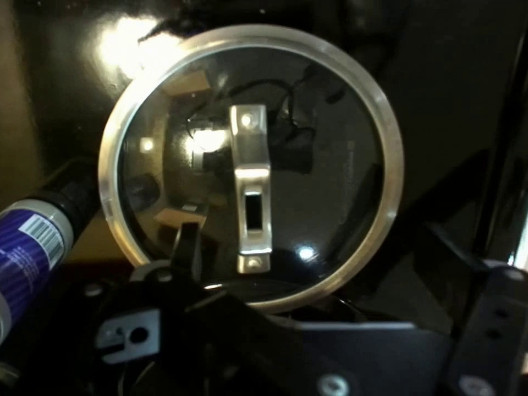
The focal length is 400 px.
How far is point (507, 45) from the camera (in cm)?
21.6
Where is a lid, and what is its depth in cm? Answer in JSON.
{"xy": [251, 146], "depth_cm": 21.2}
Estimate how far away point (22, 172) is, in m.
0.250
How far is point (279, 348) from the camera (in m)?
0.081
